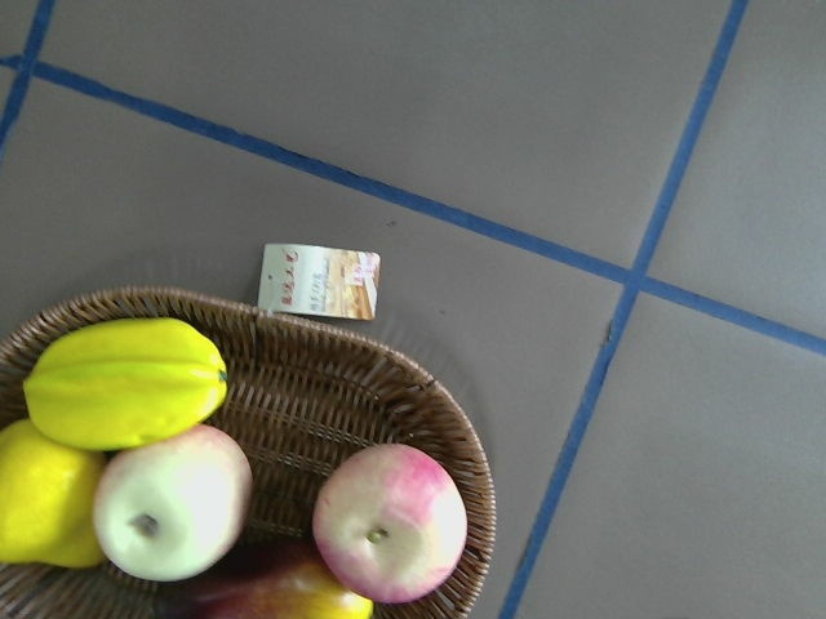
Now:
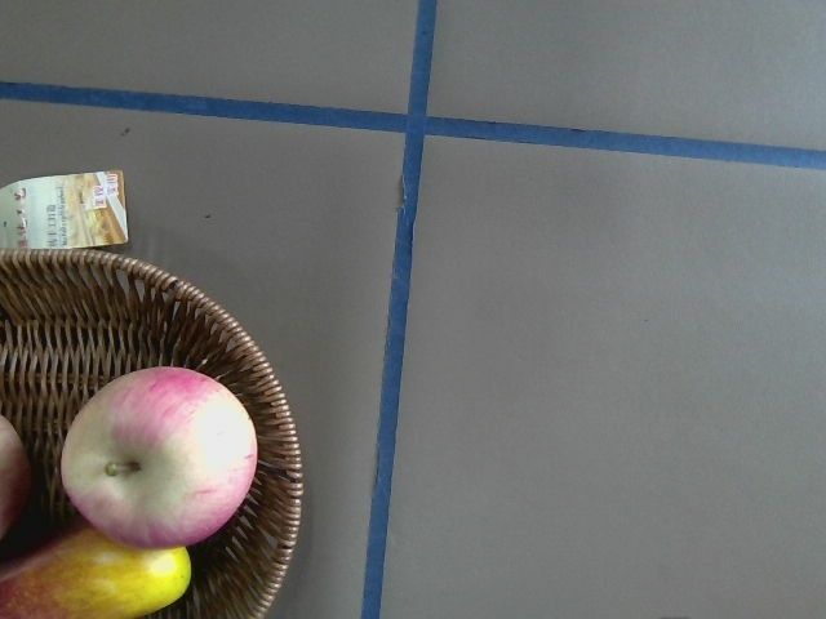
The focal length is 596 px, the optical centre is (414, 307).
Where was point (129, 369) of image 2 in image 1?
[347, 424]
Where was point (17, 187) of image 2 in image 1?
[290, 249]
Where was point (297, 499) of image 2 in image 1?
[482, 576]
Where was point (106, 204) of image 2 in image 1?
[362, 282]
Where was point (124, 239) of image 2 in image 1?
[371, 316]
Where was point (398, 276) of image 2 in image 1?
[585, 401]
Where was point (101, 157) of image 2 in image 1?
[365, 240]
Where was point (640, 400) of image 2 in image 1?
[751, 547]
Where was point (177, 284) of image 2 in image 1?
[433, 383]
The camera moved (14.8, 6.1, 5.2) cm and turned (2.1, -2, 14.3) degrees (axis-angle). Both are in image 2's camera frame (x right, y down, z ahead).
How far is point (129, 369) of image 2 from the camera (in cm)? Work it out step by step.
Same point in image 1: (347, 424)
Lens distortion: small
Corrected for the turn = (347, 424) rotated by (-2.1, 2, -14.3) degrees = (401, 457)
Shift in x = 401 - 129 = 272 px
Pixels from centre = 401 - 414 = -13 px
Depth = (focal length · move right - pixels from centre · move ahead) / shift = (596 · 14.8 - (-13) · 5.2) / 272 = (8820.8 - (-67.6)) / 272 = 8888.4 / 272 = 32.7 cm
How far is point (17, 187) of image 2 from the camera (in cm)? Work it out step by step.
Same point in image 1: (290, 249)
Lens distortion: small
Corrected for the turn = (290, 249) rotated by (-2.1, 2, -14.3) degrees = (304, 301)
Shift in x = 304 - 17 = 287 px
Pixels from centre = 304 - 414 = -110 px
Depth = (focal length · move right - pixels from centre · move ahead) / shift = (596 · 14.8 - (-110) · 5.2) / 287 = (8820.8 - (-572)) / 287 = 9392.8 / 287 = 32.7 cm
